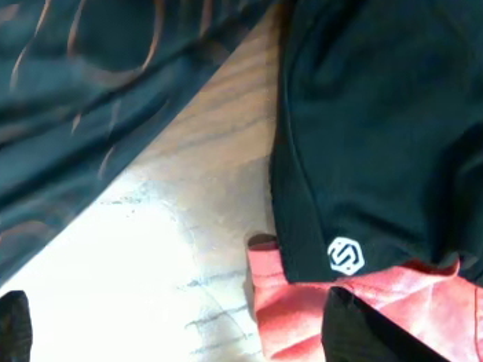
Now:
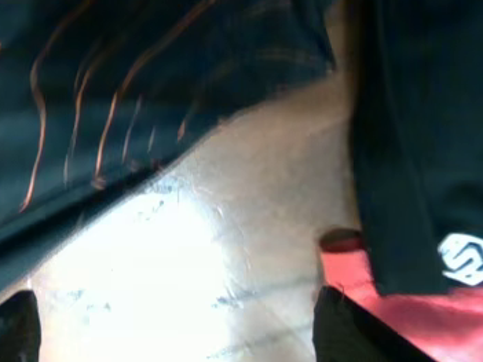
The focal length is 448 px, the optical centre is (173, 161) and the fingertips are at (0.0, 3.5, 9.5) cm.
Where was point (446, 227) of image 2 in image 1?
[332, 233]
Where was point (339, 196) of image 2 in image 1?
[262, 210]
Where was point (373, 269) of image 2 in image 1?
[283, 263]
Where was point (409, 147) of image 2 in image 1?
[306, 177]
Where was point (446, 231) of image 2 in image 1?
[333, 236]
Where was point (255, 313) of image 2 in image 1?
[200, 297]
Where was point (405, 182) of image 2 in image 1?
[304, 201]
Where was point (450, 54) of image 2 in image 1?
[332, 115]
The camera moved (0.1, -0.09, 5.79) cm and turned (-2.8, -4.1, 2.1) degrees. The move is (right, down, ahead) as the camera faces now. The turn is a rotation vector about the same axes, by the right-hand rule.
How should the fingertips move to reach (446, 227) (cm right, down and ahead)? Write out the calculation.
Match in image 1: (332, 233)
Lens distortion: small
With the camera's turn undone = (332, 233) rotated by (2.8, 4.1, -2.1) degrees = (370, 206)
Parallax in x = 370 − 446 = -76 px
Pixels from centre = 370 − 173 = 197 px
Depth = (focal length × move right − pixels from centre × move ahead) ÷ parallax = (448 × 0.1 − 197 × 5.79) ÷ (-76) = (44.8 − 1140.63) ÷ (-76) = -1095.83 ÷ (-76) = 14.4 cm
Right of the camera = (x − centre x) × depth ÷ focal length = (446 − 173) × 14.4 ÷ 448 = 8.8 cm
Down from the camera = (y − centre y) × depth ÷ focal length = (227 − 161) × 14.4 ÷ 448 = 2.1 cm
Offset = (right, down, depth) − fingertips = (8.8, 2.1, 14.4) − (0.0, 3.5, 9.5) = (8.8, -1.4, 4.9) cm
Between the fingers? no
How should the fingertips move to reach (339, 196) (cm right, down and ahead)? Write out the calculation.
Match in image 1: (262, 210)
Lens distortion: small
With the camera's turn undone = (262, 210) rotated by (2.8, 4.1, -2.1) degrees = (297, 185)
Parallax in x = 297 − 339 = -42 px
Pixels from centre = 297 − 173 = 124 px
Depth = (focal length × move right − pixels from centre × move ahead) ÷ parallax = (448 × 0.1 − 124 × 5.79) ÷ (-42) = (44.8 − 717.96) ÷ (-42) = -673.16 ÷ (-42) = 16.0 cm
Right of the camera = (x − centre x) × depth ÷ focal length = (339 − 173) × 16.0 ÷ 448 = 5.9 cm
Down from the camera = (y − centre y) × depth ÷ focal length = (196 − 161) × 16.0 ÷ 448 = 1.2 cm
Offset = (right, down, depth) − fingertips = (5.9, 1.2, 16.0) − (0.0, 3.5, 9.5) = (5.9, -2.3, 6.5) cm
Between the fingers? no
